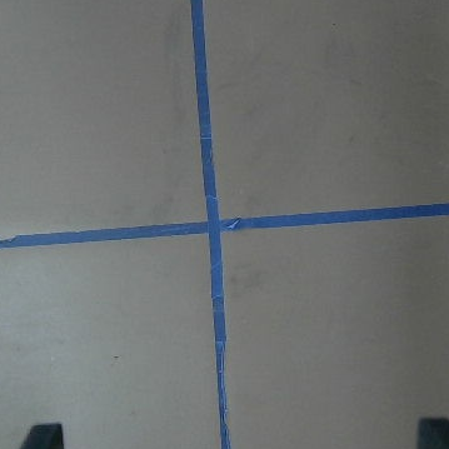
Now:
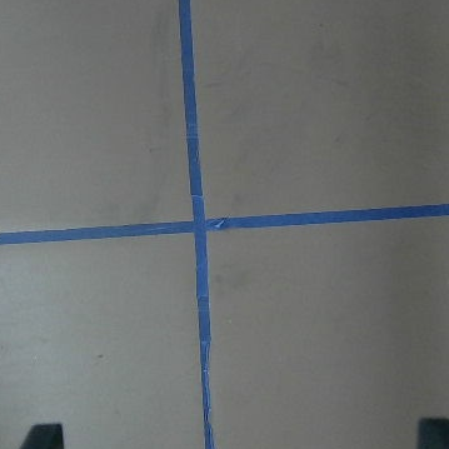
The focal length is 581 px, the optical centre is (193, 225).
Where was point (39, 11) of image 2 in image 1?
[53, 15]
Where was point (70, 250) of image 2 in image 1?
[86, 252]
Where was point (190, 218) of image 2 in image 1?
[204, 219]
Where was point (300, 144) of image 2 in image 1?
[314, 144]
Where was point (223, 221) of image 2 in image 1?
[237, 222]
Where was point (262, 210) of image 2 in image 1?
[276, 210]
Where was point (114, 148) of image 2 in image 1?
[128, 150]
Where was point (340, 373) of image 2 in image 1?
[357, 373]
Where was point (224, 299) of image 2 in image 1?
[239, 299]
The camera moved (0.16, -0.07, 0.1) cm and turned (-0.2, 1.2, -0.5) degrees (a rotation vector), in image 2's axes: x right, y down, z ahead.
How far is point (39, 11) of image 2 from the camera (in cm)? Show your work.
Match in image 1: (53, 15)
Lens distortion: small
With the camera's turn undone = (53, 15) rotated by (0.2, -1.2, 0.5) degrees = (42, 10)
Disparity in x = 42 - 39 = 3 px, too small to triangulate
Estimated depth ≈ 49.4 cm
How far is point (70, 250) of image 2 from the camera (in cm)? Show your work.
Match in image 1: (86, 252)
Lens distortion: small
With the camera's turn undone = (86, 252) rotated by (0.2, -1.2, 0.5) degrees = (73, 249)
Disparity in x = 73 - 70 = 3 px, too small to triangulate
Estimated depth ≈ 50.4 cm
